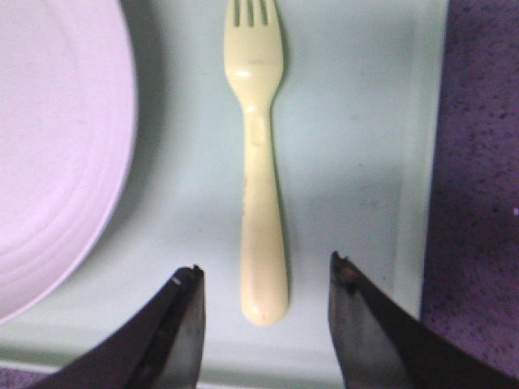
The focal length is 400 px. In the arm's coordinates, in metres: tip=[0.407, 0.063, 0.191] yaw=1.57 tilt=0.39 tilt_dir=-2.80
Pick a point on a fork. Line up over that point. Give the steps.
Fork: pixel (259, 162)
Where the gripper would land: (286, 255)
Gap right in the image ≈ -0.011 m
Gap up in the image ≈ 0.043 m
Image right, in the arm's axes = (cos(yaw), sin(yaw)) = (cos(1.57), sin(1.57)) = (0.001, 1.000)
Image up, in the arm's axes = (-sin(yaw), cos(yaw)) = (-1.000, 0.001)
Move = gap right × image right + gap up × image up = -0.011 × (0.001, 1.000) + 0.043 × (-1.000, 0.001) = (-0.043, -0.011) m
Goal = tip + move = (0.407, 0.063) + (-0.043, -0.011) = (0.364, 0.052) m
Distance to move = √((-0.043)² + (-0.011)²) = 0.044 m
Lined up already (within 0.02 m)? 0.044 ≥ 0.02, so no
